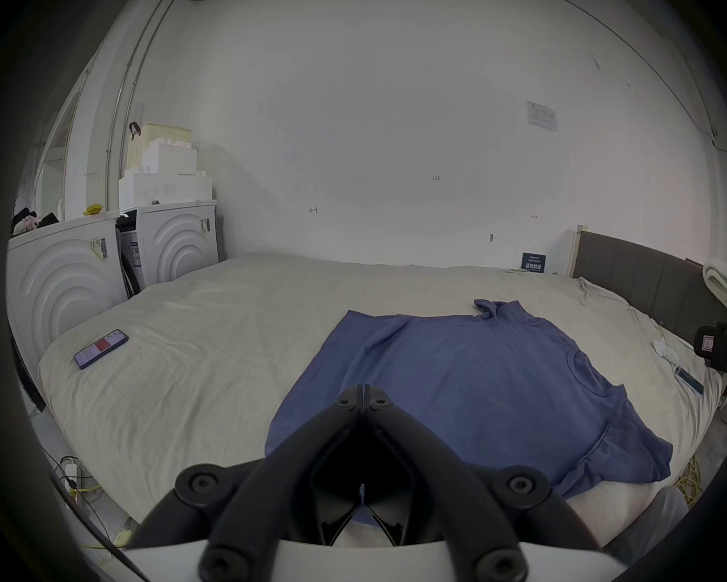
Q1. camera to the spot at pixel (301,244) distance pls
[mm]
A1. 1261mm

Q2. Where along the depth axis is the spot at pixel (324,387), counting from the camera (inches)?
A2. 13in

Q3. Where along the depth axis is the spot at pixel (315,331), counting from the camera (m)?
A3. 0.50m

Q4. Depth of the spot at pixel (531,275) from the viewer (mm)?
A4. 999mm

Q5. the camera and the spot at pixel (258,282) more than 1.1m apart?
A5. no

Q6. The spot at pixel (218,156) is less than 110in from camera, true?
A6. yes

